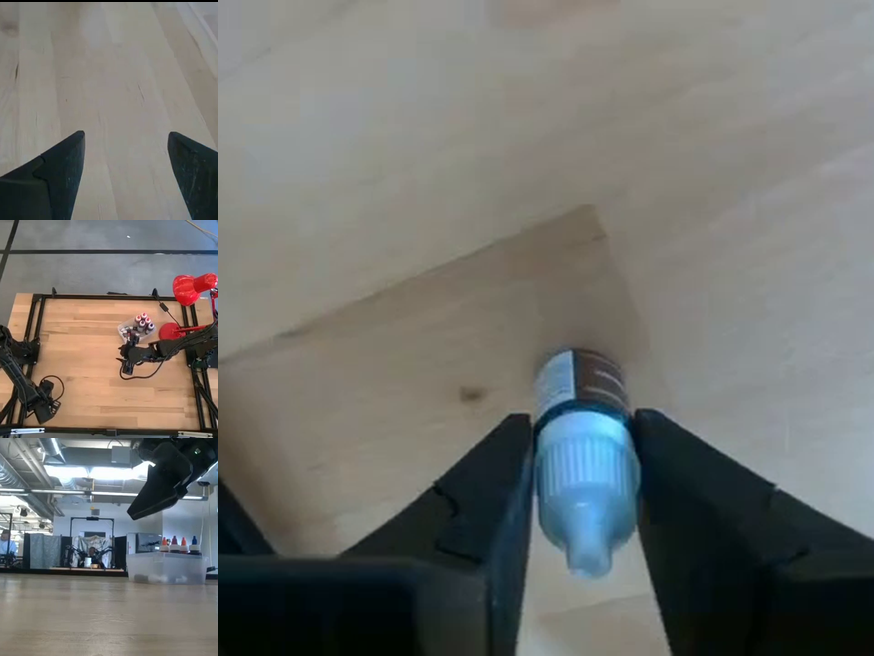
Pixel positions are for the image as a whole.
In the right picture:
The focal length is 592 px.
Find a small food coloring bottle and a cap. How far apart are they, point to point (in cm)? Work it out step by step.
Small food coloring bottle: at (579, 410), depth ~ 9.6 cm
Cap: at (581, 478), depth ~ 8.5 cm
Difference in the image plane ~ 0.8 cm
Depth difference = 9.6 - 8.5 = 1.1 cm
Distance = sqrt(difference in the image plane**2 + depth difference**2) = sqrt(0.8**2 + 1.1**2) = 1.4 cm
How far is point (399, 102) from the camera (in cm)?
10.1
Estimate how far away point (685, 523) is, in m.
0.075
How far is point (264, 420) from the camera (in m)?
0.133
